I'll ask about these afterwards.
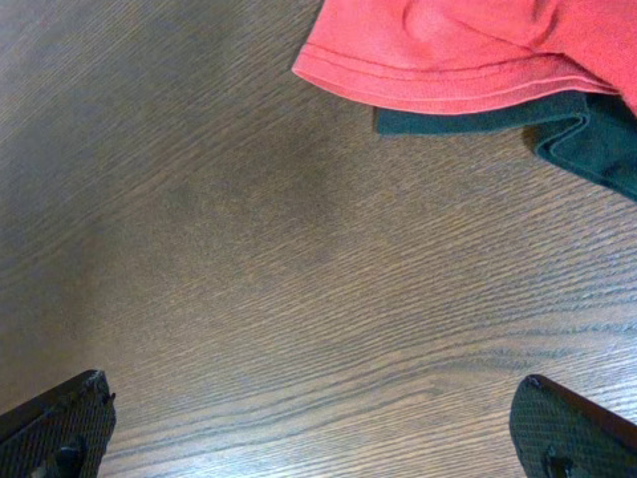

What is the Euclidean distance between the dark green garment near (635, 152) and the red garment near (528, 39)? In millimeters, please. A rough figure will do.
66
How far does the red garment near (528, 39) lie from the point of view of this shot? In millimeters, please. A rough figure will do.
188
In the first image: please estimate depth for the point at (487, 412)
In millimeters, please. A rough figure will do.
214
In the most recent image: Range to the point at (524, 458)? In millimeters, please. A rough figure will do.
91
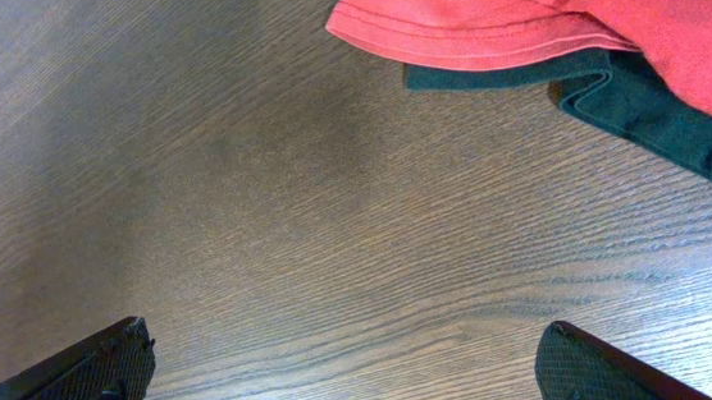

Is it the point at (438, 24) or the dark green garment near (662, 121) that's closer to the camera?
dark green garment near (662, 121)
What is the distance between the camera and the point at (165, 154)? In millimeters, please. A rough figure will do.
290
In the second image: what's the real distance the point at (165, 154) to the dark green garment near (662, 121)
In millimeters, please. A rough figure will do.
291
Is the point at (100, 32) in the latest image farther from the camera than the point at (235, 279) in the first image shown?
Yes
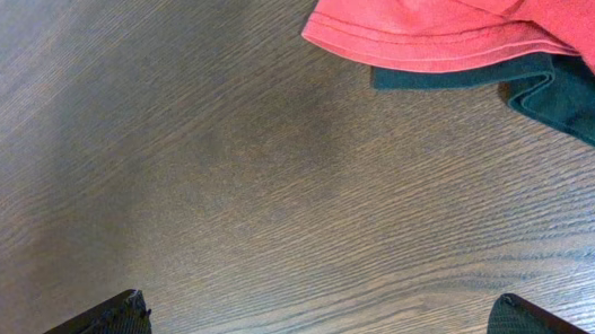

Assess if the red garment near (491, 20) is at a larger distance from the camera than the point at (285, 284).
No
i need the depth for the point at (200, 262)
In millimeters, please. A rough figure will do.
286
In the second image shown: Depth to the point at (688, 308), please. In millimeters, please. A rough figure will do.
190
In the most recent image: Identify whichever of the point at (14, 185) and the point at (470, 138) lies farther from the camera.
point at (14, 185)
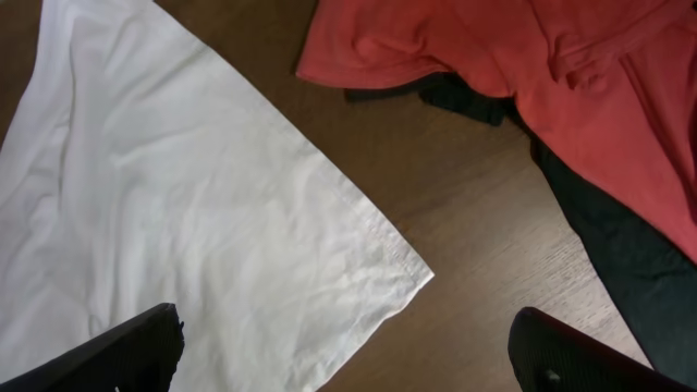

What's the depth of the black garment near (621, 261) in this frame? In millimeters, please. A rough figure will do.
345
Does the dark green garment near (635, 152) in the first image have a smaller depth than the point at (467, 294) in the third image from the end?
Yes
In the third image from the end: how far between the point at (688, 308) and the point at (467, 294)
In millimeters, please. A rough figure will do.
96
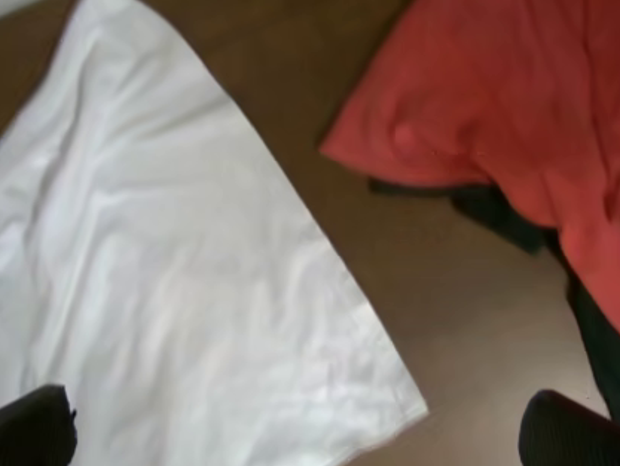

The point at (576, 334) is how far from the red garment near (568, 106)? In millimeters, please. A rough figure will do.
193
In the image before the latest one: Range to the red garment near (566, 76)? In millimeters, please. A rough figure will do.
332
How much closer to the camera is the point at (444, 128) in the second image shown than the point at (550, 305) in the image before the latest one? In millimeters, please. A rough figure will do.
127
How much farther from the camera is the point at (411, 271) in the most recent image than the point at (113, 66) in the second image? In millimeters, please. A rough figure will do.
113
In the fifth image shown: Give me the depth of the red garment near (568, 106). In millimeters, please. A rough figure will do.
415
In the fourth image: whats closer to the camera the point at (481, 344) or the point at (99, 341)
point at (99, 341)
